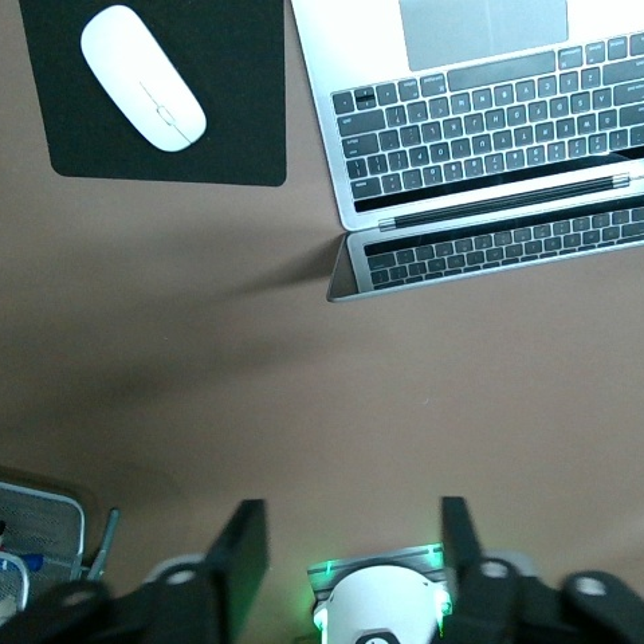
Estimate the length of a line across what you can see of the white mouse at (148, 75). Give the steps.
Physical size ≈ 5.6 cm
Endpoints: (113, 100), (169, 61)
Apparent size = sqrt((169 - 113)^2 + (100 - 61)^2) = 68 px
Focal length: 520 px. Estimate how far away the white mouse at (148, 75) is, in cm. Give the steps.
Distance = focal length * physical size / apparent size = 520 * 5.6 / 68 = 42.8 cm
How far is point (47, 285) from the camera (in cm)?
50.0
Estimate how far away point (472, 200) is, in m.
0.48
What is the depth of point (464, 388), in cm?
56.4
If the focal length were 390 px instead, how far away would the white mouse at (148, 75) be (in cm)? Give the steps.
Distance = focal length * physical size / apparent size = 390 * 5.6 / 68 = 32.1 cm
